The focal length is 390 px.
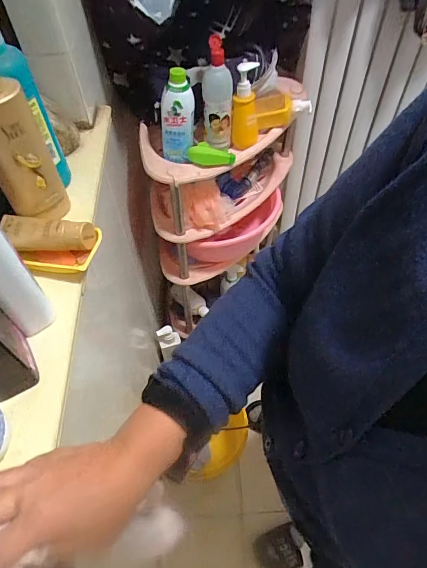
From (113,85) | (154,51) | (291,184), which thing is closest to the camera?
(154,51)

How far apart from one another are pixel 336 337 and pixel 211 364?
118 millimetres

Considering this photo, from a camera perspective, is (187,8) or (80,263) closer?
(80,263)

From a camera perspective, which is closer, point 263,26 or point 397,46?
point 263,26

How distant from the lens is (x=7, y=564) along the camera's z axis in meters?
0.27

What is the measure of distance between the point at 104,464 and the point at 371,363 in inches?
8.58

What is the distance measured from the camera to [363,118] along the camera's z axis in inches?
41.95

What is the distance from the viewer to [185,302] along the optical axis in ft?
4.56

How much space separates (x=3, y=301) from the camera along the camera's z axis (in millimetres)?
391

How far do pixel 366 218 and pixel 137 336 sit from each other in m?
1.08

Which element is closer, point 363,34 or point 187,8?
point 187,8

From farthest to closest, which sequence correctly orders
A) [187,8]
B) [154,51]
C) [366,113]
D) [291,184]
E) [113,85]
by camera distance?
[291,184], [366,113], [113,85], [154,51], [187,8]

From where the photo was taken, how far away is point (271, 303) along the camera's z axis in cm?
34.0

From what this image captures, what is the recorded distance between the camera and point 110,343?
47.14 inches

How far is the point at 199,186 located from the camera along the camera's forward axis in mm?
953

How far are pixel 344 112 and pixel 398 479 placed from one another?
1026mm

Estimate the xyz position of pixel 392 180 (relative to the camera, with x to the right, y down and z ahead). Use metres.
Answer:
(0.105, -0.061, 0.236)

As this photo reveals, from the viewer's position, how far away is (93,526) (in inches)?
11.61

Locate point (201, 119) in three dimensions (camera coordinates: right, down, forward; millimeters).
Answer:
(-26, -362, 880)

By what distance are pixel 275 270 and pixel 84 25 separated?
0.64m

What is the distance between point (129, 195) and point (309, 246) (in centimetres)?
73.7

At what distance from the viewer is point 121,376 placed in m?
1.23

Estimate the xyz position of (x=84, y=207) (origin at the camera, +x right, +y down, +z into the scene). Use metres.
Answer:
(-0.244, -0.143, 0.738)
